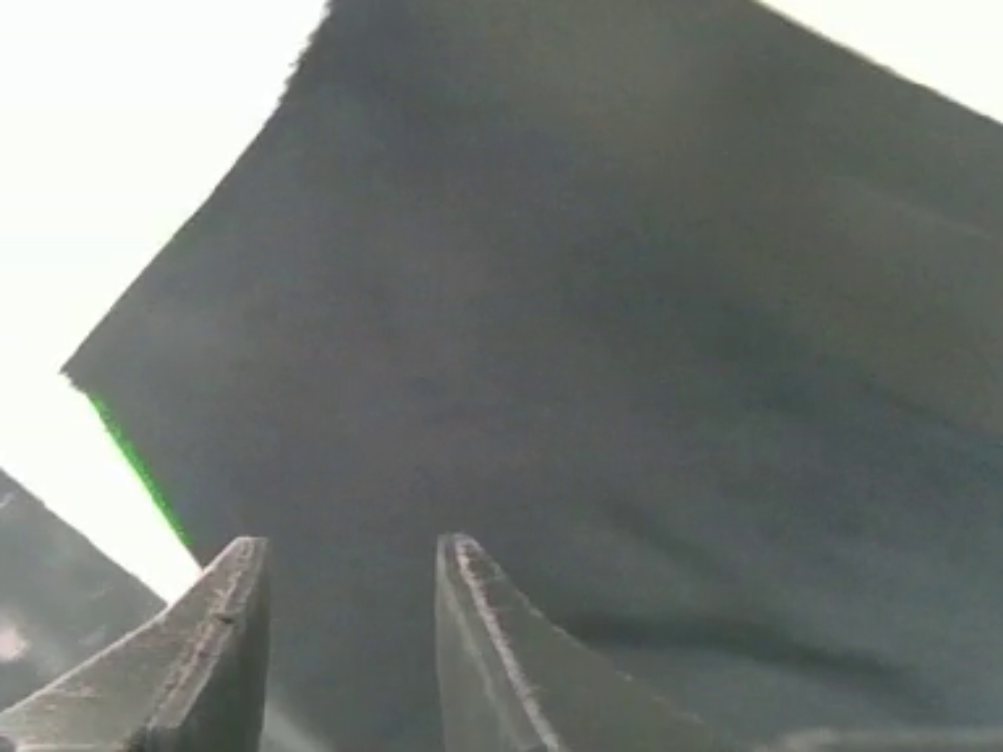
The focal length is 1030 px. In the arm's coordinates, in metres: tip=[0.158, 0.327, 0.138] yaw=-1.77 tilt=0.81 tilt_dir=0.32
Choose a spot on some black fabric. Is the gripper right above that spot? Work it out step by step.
Black fabric: pixel (794, 368)
Spot straight below the gripper: (590, 420)
Offset right in the image: about 0.047 m
Offset up in the image: about 0.017 m
Image right, in the arm's axes = (cos(yaw), sin(yaw)) = (cos(-1.77), sin(-1.77)) = (-0.198, -0.980)
Image up, in the arm's axes = (-sin(yaw), cos(yaw)) = (0.980, -0.198)
Move = offset right * image right + offset up * image up = 0.047 * (-0.198, -0.980) + 0.017 * (0.980, -0.198) = (0.007, -0.049) m
Goal = tip + move = (0.158, 0.327) + (0.007, -0.049) = (0.165, 0.278) m
Length of the move = sqrt(0.007^2 + (-0.049)^2) = 0.049 m
Lined up (within 0.02 m)? 0.049 >= 0.02, so no
